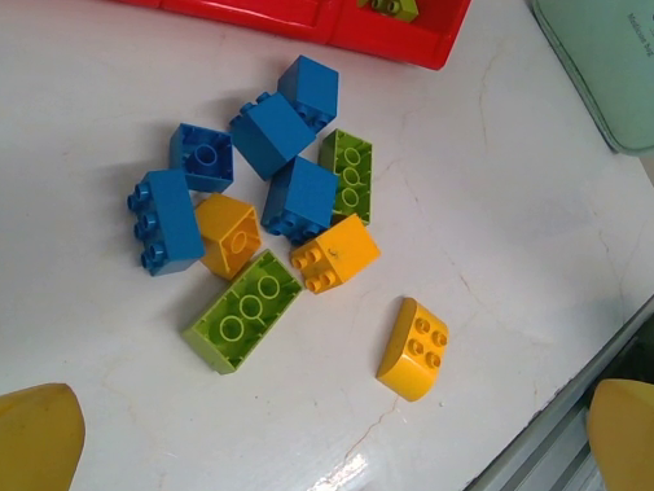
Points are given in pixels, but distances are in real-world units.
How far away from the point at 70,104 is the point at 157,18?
88 millimetres

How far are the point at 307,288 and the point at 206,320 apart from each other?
0.242ft

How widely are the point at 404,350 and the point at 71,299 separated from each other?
0.639 ft

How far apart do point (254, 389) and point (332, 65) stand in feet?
0.826

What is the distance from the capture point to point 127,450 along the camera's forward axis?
24.2 centimetres

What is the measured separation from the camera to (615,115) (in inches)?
23.92

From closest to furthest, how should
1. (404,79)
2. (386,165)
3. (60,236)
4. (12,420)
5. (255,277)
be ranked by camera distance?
(12,420)
(60,236)
(255,277)
(386,165)
(404,79)

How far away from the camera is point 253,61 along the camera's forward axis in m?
0.352

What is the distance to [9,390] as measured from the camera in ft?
0.732

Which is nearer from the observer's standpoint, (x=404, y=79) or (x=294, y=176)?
(x=294, y=176)

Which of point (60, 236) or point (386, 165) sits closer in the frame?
point (60, 236)

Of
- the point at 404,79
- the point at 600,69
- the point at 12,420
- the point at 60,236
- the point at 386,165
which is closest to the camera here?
the point at 12,420

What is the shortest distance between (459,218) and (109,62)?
0.940ft

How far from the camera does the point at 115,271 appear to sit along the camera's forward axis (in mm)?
262

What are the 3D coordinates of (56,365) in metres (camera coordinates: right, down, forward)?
(-0.125, 0.055, 0.235)

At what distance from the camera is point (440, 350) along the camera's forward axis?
34.4 cm

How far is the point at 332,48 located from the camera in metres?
0.401

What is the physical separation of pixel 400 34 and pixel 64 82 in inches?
9.60

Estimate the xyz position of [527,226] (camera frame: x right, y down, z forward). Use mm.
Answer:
(189, -19, 480)

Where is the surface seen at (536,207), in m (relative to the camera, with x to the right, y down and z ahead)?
(0.206, -0.037, 0.497)

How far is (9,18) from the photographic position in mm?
267

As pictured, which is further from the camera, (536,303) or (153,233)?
(536,303)

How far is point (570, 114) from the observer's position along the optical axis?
1.966ft
